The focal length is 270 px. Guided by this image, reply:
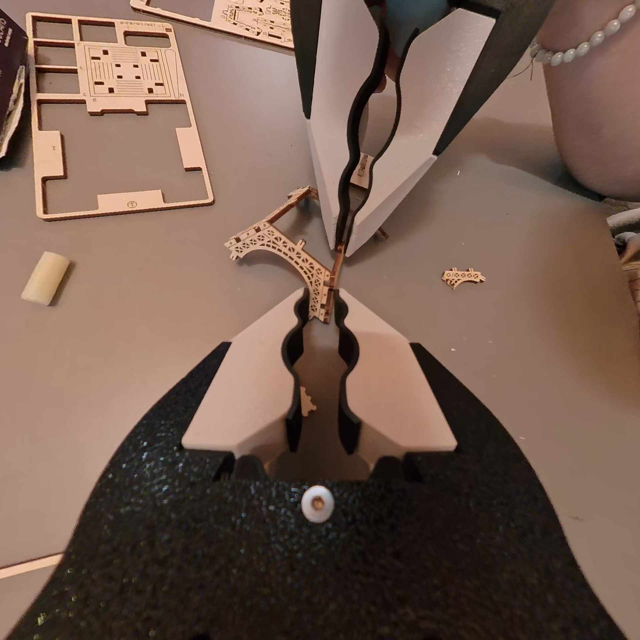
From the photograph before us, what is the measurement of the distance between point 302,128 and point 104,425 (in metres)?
0.227

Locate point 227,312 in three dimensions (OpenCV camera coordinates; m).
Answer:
(-0.052, -0.004, 0.151)

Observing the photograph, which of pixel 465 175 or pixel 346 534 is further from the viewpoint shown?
pixel 465 175

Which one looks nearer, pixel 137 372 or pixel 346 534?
pixel 346 534

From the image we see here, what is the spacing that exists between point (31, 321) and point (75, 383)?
0.126ft

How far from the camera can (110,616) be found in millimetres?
38

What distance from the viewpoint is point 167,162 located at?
0.172 metres

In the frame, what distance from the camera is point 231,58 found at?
211mm

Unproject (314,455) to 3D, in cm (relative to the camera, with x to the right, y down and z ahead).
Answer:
(-0.3, 6.9, 13.7)

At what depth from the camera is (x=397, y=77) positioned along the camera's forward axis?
105 millimetres

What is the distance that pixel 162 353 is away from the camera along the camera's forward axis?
0.451 feet

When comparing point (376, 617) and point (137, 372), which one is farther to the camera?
point (137, 372)

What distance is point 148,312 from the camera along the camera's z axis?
0.142 meters

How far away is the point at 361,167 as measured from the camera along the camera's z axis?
0.200 metres

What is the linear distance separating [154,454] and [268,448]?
1.02 inches

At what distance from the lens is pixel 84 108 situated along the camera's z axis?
6.74 inches

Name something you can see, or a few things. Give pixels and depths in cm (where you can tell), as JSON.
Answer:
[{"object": "punched-out wooden sheet", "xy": [52, 152], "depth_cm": 15.5}, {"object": "grey table", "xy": [156, 329], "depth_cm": 14.0}, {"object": "pale cylinder", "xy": [45, 278], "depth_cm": 13.0}, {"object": "bead bracelet", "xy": [581, 48]}]

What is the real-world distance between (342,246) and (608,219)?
0.315 meters
